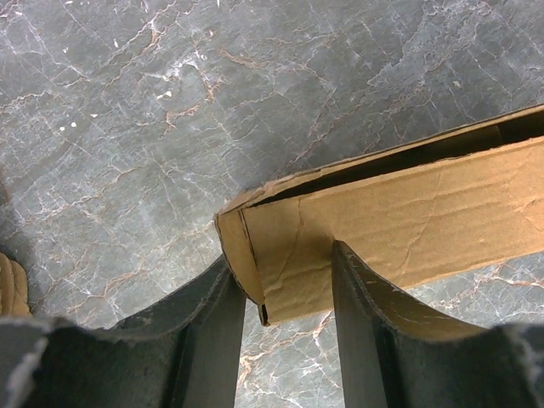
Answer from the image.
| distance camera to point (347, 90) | 233 mm |
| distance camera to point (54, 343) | 34 mm |
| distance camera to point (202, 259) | 236 mm |
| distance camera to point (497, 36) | 233 mm |
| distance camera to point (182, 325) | 71 mm |
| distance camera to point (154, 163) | 233 mm |
